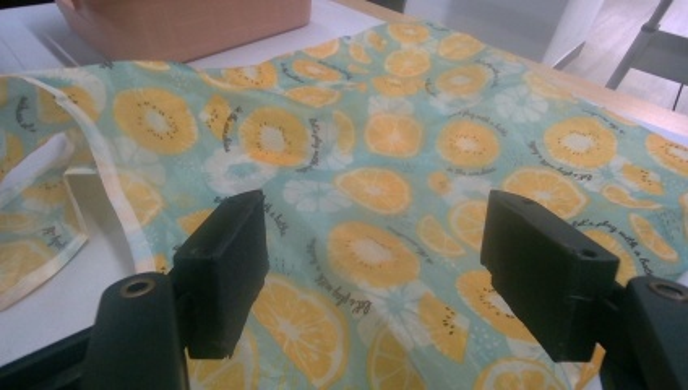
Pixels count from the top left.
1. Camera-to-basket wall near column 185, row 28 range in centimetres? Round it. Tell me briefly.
Maybe 34 centimetres.
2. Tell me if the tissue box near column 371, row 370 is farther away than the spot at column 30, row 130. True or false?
There isn't a tissue box in this view.
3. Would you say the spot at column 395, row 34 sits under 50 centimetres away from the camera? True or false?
true
